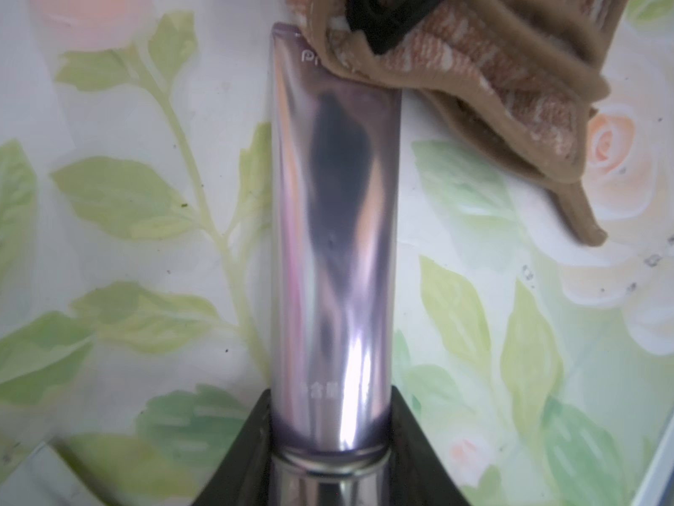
> Range to the surface at (620, 448) (centimeters)? Tell me briefly.
Depth: 11.3 centimeters.
> Give me the range from the camera to the surface at (317, 430). (Unit: centimeters) Tell me briefly.
Looks like 7.3 centimeters.
> Measure how far the surface at (42, 410) and the surface at (354, 102) are from each other. (Unit: centimeters) Tell me briefly.
13.2 centimeters
